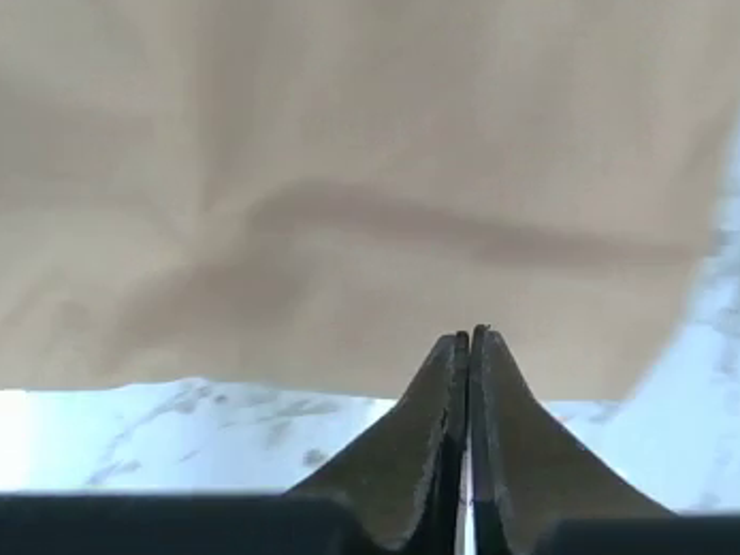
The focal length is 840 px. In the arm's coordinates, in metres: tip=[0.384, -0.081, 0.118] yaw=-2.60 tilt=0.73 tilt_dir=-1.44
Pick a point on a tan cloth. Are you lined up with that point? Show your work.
Tan cloth: at (282, 58)
Spot straight below the gripper: (346, 234)
Gap right in the picture ≈ -0.017 m
Gap up in the picture ≈ 0.051 m
Picture right, in the arm's axes = (cos(yaw), sin(yaw)) = (cos(-2.60), sin(-2.60)) = (-0.857, -0.516)
Picture up, in the arm's axes = (-sin(yaw), cos(yaw)) = (0.516, -0.857)
Move = gap right × picture right + gap up × picture up = -0.017 × (-0.857, -0.516) + 0.051 × (0.516, -0.857) = (0.041, -0.035) m
New position = tip + move = (0.384, -0.081) + (0.041, -0.035) = (0.425, -0.116) m
Length of the move = √(0.041² + (-0.035)²) = 0.054 m
Lined up (within 0.02 m)? 0.054 ≥ 0.02, so no
